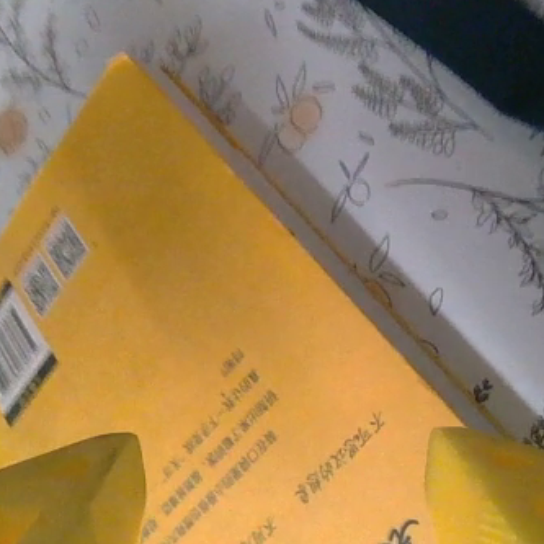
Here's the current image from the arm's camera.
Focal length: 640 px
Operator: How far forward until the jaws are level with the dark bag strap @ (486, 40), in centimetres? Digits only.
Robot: 9.6
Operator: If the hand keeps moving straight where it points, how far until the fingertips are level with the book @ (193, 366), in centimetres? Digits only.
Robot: 7.5
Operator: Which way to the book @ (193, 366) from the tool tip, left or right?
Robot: left
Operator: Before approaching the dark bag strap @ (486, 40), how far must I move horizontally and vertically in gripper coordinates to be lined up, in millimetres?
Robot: right: 53 / up: 44
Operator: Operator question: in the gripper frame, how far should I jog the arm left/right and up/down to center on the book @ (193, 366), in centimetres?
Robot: left: 2.4 / down: 4.2
